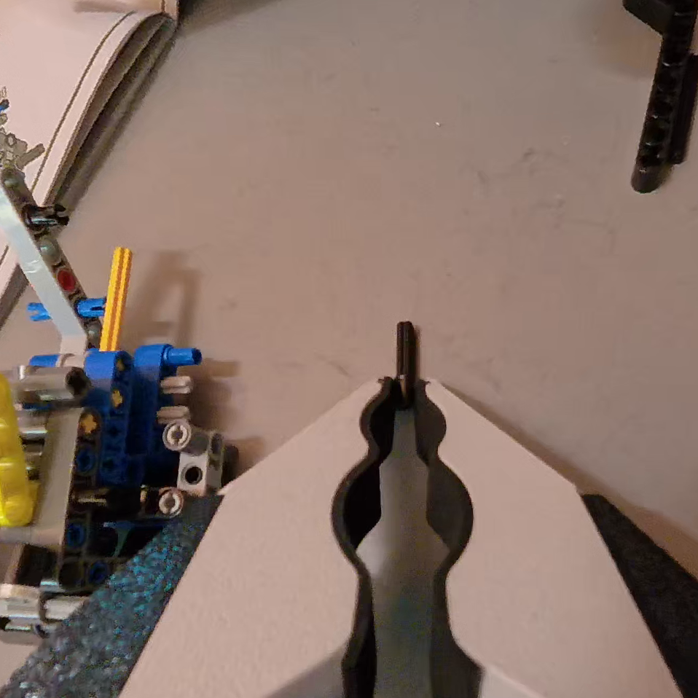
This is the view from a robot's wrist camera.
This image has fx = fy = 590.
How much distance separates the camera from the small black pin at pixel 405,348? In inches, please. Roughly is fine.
6 in.
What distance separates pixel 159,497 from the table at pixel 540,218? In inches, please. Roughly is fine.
5 in.
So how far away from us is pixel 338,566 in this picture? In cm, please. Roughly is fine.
8 cm.
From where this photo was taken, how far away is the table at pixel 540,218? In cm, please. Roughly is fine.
16 cm.
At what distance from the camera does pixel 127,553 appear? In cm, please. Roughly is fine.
14 cm.
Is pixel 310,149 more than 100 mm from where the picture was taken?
Yes.
